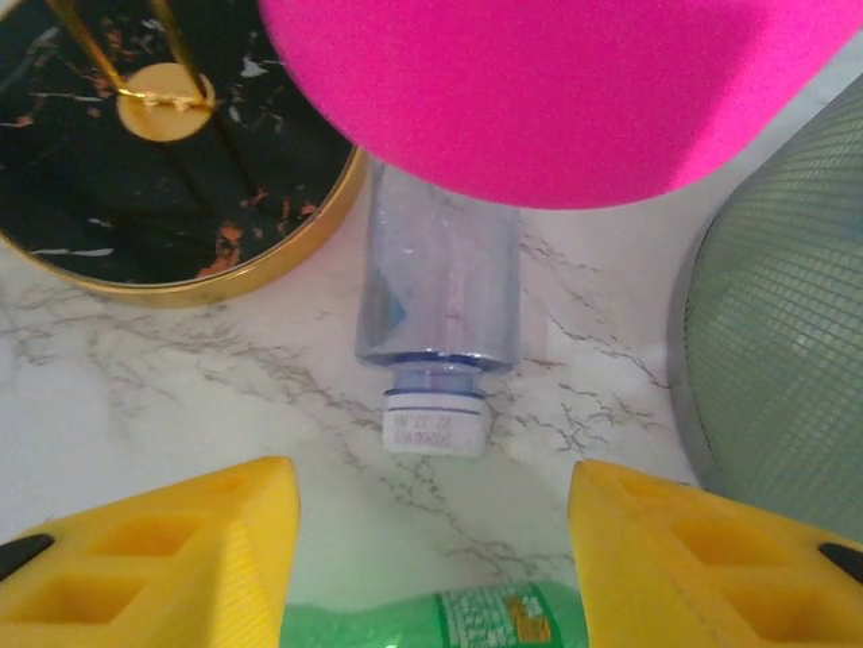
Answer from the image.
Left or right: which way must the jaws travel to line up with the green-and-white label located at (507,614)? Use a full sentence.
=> The green-and-white label located at (507,614) lies to the gripper's right.
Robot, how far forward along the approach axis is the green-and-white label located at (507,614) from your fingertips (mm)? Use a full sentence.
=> The remaining forward travel before the fingers are even with the green-and-white label located at (507,614) is 18 mm.
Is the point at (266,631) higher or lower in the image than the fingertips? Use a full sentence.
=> In the image, the point at (266,631) appears lower than the fingertips.
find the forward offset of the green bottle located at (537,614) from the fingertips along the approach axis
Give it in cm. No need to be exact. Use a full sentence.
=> The axial distance from the jaws to the green bottle located at (537,614) is 2 cm.
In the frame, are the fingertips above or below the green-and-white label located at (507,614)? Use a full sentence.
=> In the frame, the fingertips are above the green-and-white label located at (507,614).
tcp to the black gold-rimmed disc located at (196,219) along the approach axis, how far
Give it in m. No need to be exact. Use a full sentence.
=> Depth-wise, along the approach, the black gold-rimmed disc located at (196,219) lies in front of the fingers by 0.12 m.
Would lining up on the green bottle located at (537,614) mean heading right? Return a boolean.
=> True
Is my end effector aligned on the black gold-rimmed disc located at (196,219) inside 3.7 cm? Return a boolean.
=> False
